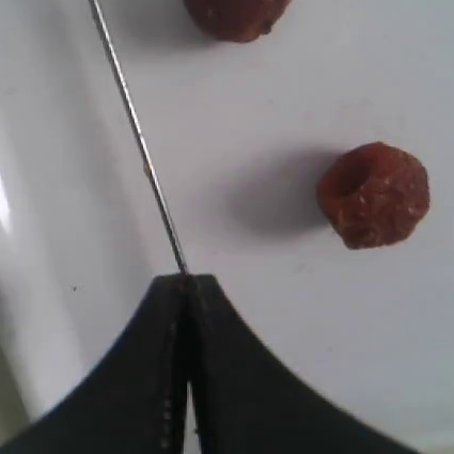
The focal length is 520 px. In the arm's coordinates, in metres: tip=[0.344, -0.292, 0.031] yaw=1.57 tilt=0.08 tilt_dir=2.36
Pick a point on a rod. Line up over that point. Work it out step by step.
Rod: at (94, 0)
Spot straight below the gripper: (174, 237)
Gap right in the image: about -0.022 m
Gap up in the image: about 0.069 m
Image right, in the arm's axes = (cos(yaw), sin(yaw)) = (cos(1.57), sin(1.57)) = (0.001, 1.000)
Image up, in the arm's axes = (-sin(yaw), cos(yaw)) = (-1.000, 0.001)
Move = gap right * image right + gap up * image up = -0.022 * (0.001, 1.000) + 0.069 * (-1.000, 0.001) = (-0.069, -0.022) m
New position = tip + move = (0.344, -0.292) + (-0.069, -0.022) = (0.275, -0.314) m
Distance to move = sqrt((-0.069)^2 + (-0.022)^2) = 0.072 m
Lined up already (within 0.02 m)? 0.072 >= 0.02, so no
